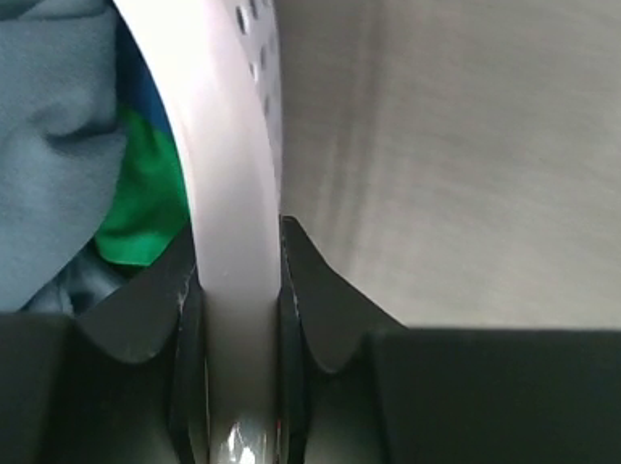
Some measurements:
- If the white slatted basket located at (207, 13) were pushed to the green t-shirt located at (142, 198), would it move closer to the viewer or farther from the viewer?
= farther
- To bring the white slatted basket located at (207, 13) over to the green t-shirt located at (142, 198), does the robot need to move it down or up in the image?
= down
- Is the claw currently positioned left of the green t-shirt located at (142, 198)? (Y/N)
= N
